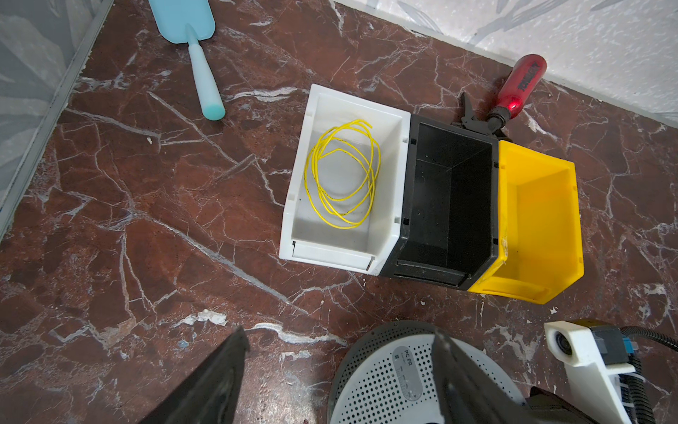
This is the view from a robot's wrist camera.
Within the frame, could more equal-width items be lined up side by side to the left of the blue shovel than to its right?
No
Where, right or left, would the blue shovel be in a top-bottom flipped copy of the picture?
Left
